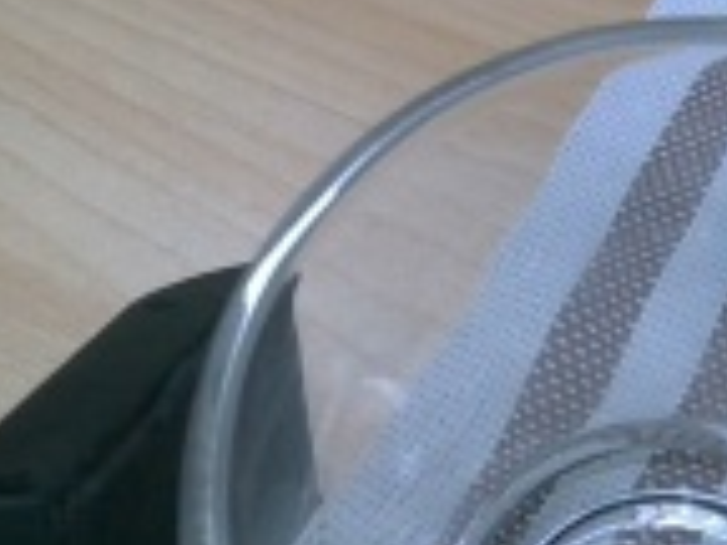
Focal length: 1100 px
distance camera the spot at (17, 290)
19.1 cm
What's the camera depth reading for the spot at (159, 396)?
7.7 cm
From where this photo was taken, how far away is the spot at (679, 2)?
20.1 cm
